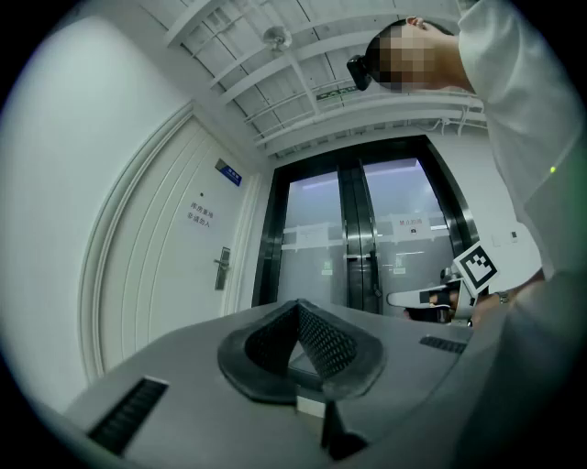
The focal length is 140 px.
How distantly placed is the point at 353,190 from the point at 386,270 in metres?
0.804

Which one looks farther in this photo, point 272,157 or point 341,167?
point 272,157

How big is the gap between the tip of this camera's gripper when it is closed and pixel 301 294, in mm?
1159

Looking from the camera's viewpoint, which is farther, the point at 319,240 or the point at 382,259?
the point at 319,240

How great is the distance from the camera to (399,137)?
1.165 meters

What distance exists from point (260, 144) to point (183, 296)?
1656mm

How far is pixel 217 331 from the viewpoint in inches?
2.40

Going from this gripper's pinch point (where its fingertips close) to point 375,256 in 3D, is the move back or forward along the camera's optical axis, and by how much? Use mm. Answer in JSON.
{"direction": "forward", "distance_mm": 814}

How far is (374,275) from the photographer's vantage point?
2.961 ft

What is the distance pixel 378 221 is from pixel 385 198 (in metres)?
0.257

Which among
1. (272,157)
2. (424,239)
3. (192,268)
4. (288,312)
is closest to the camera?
(288,312)

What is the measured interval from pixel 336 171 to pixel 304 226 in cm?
77.1

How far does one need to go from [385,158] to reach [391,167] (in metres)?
0.139

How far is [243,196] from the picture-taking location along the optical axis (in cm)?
126.9

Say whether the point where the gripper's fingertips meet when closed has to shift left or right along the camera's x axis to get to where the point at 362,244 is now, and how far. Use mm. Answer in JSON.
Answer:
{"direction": "right", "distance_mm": 543}

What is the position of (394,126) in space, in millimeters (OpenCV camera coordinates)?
(1221, -1308, 1219)

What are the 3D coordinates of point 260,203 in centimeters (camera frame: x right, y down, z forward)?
(-36.5, -32.6, 146.3)

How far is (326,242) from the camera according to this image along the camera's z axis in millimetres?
1233

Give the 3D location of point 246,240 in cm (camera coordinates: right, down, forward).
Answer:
(-43.0, 6.0, 119.5)

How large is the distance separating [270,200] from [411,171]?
1587 mm

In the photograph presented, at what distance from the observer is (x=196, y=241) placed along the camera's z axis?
0.830 metres

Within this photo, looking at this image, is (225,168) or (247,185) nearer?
(225,168)

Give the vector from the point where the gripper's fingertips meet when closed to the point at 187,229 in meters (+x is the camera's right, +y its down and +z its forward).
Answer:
(-0.708, -0.081, 0.667)

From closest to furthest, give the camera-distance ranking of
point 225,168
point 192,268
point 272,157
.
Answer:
point 192,268 < point 225,168 < point 272,157

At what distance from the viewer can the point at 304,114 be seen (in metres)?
1.175

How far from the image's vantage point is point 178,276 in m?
0.685

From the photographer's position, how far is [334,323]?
6.9 cm
